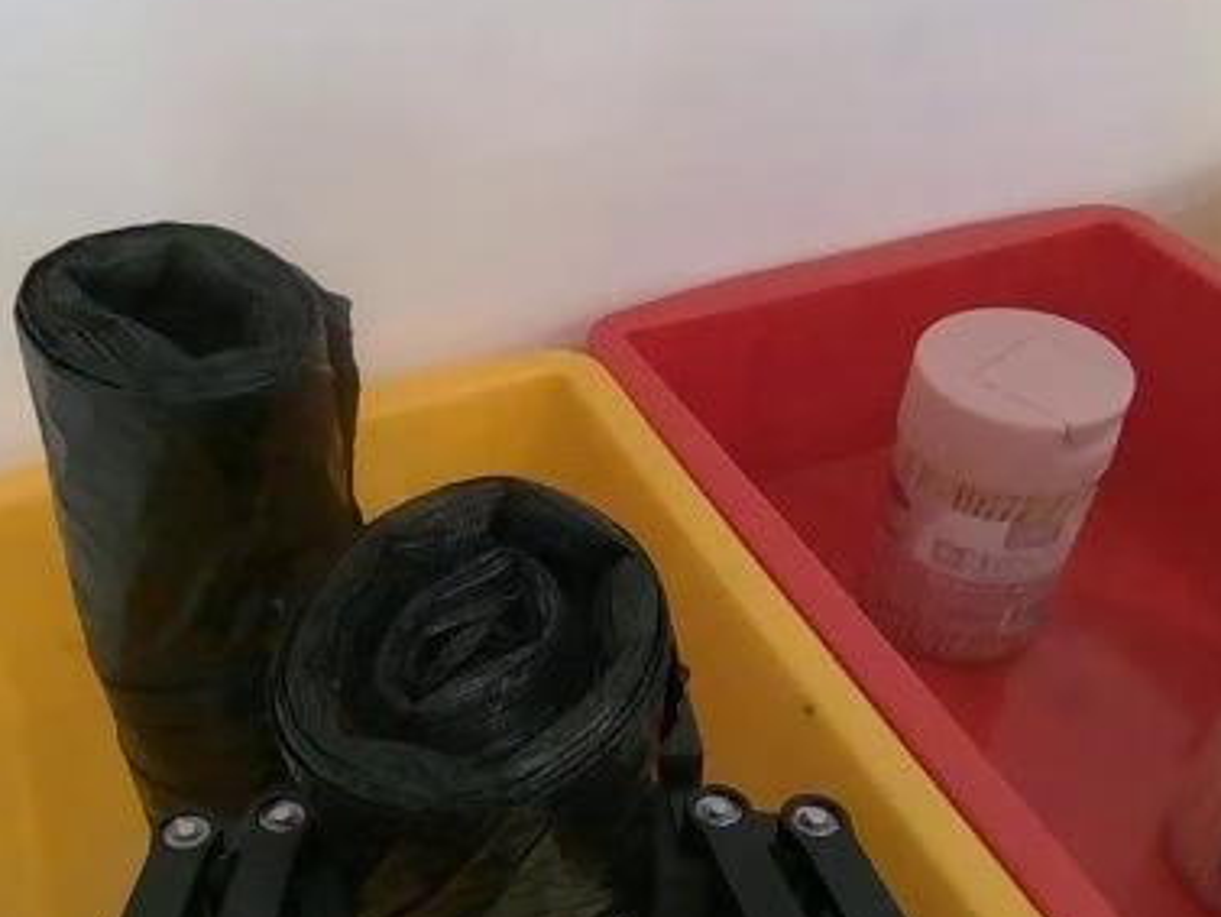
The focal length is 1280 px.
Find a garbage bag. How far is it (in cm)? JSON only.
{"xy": [186, 358], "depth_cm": 18.2}
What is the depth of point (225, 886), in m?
0.146
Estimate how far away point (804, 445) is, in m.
0.399
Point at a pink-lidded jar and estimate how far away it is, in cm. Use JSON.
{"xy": [1015, 396], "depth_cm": 30.3}
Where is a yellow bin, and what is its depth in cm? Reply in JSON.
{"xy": [27, 840], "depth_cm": 29.9}
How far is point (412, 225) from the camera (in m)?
0.313
